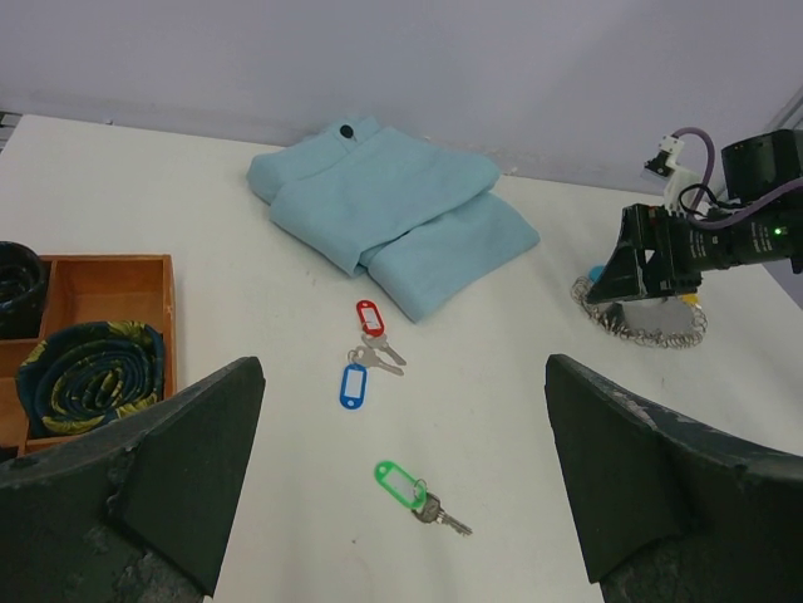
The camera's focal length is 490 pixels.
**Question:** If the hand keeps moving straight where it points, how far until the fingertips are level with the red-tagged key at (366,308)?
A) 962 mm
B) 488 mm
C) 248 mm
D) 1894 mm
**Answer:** C) 248 mm

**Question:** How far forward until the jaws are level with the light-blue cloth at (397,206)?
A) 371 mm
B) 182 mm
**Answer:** A) 371 mm

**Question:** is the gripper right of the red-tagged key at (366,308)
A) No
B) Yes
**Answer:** B) Yes

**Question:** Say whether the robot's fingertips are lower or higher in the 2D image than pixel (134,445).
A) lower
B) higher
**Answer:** B) higher

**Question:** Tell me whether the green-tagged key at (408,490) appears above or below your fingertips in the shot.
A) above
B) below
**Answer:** B) below

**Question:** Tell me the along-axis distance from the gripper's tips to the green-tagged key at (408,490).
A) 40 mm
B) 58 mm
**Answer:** B) 58 mm

